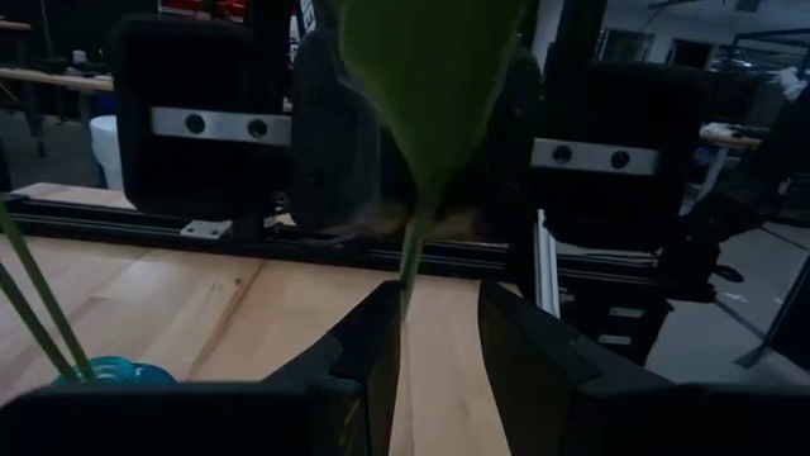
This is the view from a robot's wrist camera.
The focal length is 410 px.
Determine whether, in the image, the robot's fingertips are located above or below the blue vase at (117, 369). above
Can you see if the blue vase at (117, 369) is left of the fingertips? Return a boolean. true
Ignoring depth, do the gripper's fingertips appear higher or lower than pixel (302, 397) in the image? higher
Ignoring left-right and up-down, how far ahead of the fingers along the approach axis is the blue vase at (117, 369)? 77 mm
